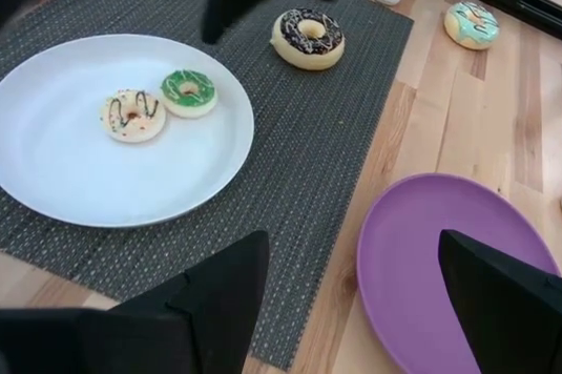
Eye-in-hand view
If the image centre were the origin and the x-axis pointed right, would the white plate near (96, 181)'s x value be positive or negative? negative
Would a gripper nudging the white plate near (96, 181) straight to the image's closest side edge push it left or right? left
